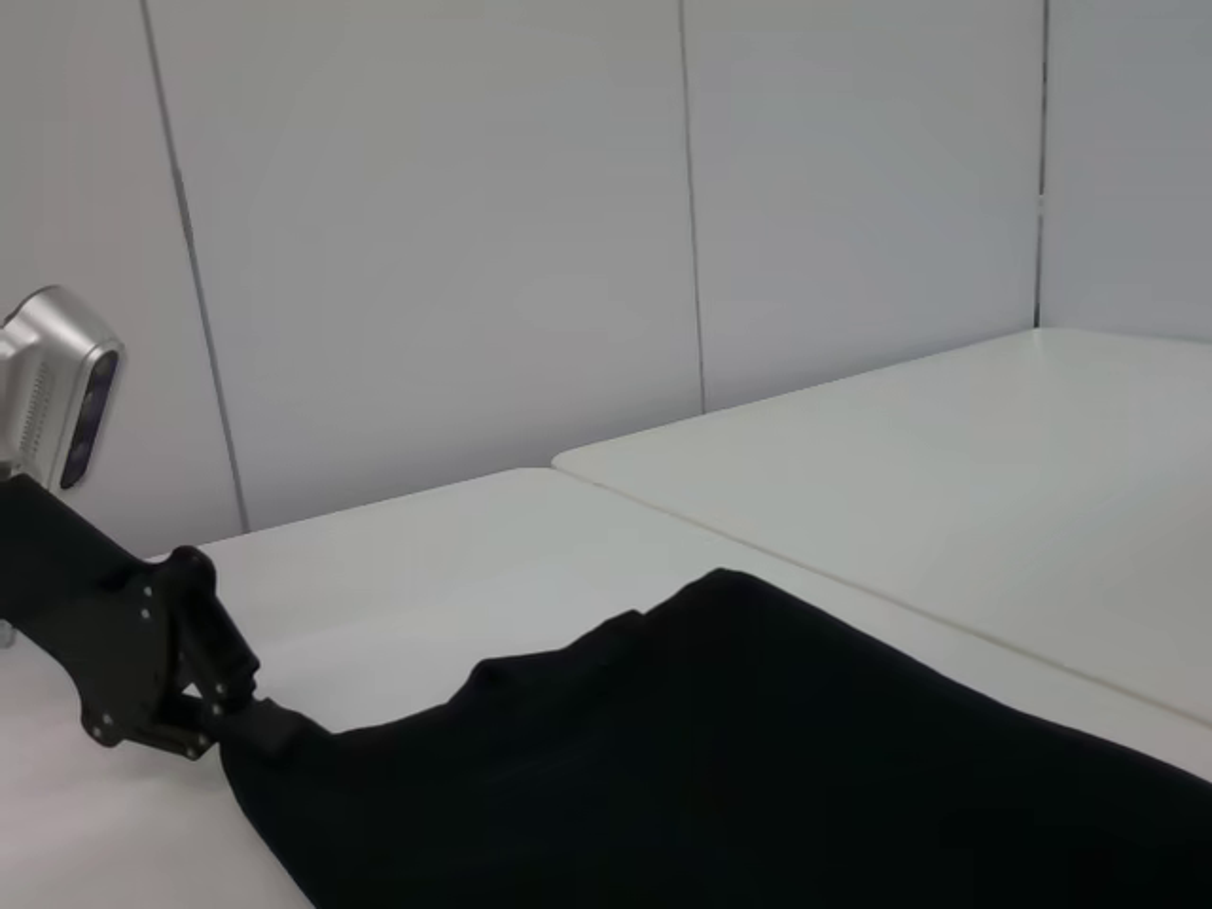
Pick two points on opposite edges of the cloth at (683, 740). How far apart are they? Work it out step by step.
True size: about 30.9 cm
Endpoints: (296, 741), (1095, 739)
Size in the image = sqrt((1095 - 296)^2 + (741 - 739)^2) = 799 px
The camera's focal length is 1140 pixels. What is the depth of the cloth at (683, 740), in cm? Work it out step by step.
Distance = focal length * true size / size in the image = 1140 * 30.9 / 799 = 44.1 cm
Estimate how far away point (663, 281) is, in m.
0.955
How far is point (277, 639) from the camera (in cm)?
59.1
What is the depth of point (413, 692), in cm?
52.1
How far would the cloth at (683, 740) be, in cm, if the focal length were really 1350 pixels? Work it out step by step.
Distance = focal length * true size / size in the image = 1350 * 30.9 / 799 = 52.2 cm
